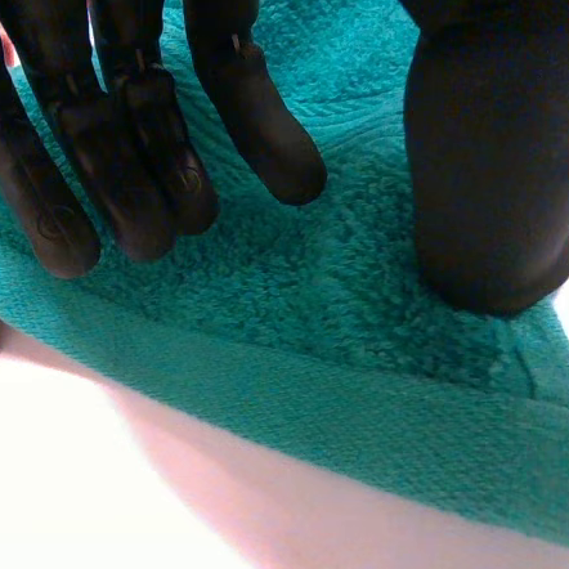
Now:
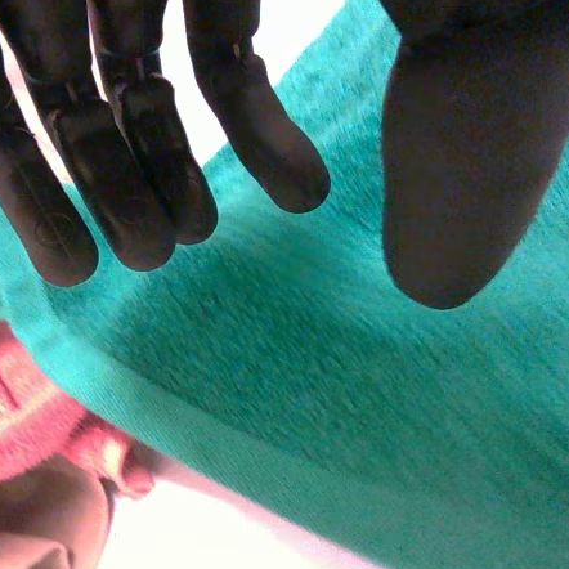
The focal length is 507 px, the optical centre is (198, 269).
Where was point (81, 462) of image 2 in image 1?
out of view
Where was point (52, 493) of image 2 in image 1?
out of view
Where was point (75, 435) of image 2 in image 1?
out of view
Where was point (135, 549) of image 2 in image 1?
out of view
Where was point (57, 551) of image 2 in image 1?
out of view
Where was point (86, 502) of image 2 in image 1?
out of view
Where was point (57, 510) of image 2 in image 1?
out of view
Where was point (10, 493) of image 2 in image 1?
out of view
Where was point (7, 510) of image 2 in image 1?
out of view
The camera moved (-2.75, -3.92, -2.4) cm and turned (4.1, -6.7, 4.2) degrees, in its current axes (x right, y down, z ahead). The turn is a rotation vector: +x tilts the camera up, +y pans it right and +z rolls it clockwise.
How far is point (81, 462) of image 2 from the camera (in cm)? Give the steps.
Same point in image 1: out of view, so can't triangulate
Estimated depth ≈ 18.2 cm
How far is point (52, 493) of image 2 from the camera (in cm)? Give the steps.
Same point in image 1: out of view, so can't triangulate
Estimated depth ≈ 22.0 cm
